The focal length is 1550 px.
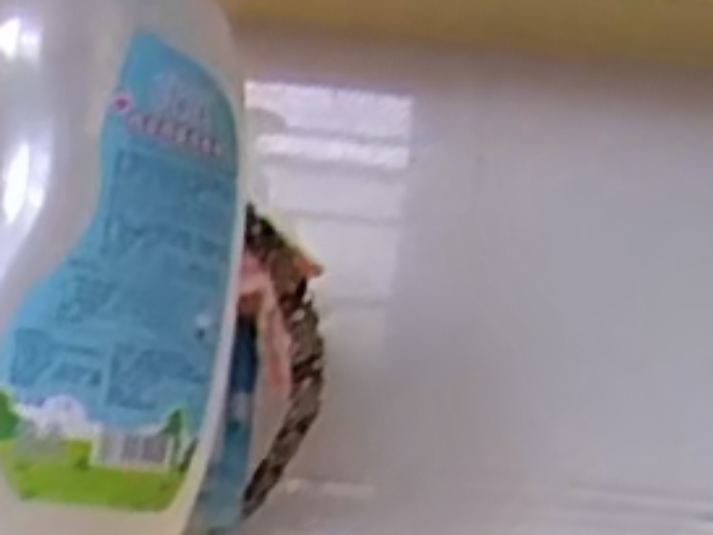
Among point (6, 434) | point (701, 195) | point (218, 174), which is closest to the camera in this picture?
point (6, 434)

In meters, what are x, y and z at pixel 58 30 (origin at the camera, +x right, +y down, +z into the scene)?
(-0.103, -0.082, 0.548)

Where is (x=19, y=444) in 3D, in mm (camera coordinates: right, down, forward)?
(-105, 56, 498)

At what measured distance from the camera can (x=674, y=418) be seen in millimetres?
784

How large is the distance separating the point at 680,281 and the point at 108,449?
1.161ft

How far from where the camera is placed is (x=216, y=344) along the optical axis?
0.553m

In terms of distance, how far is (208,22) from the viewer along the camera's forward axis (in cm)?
55.6

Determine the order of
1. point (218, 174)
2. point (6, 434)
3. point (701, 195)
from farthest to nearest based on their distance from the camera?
point (701, 195)
point (218, 174)
point (6, 434)

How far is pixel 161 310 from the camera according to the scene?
53.2cm

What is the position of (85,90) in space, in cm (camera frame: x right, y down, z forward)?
(-9.4, -6.2, 54.9)

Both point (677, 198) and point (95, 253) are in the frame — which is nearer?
point (95, 253)

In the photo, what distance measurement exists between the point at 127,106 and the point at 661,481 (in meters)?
0.402

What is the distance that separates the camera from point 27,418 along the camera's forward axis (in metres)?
0.499

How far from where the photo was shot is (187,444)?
544 millimetres

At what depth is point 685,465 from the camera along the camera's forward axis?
786 mm

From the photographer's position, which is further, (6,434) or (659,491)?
(659,491)

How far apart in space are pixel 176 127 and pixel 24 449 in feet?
0.390

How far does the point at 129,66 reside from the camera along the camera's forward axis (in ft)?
1.708

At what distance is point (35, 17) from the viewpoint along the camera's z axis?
0.537m

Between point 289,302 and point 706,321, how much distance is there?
0.236 m

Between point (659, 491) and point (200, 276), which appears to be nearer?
point (200, 276)

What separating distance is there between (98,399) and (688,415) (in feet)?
1.200

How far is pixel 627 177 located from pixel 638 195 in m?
0.011
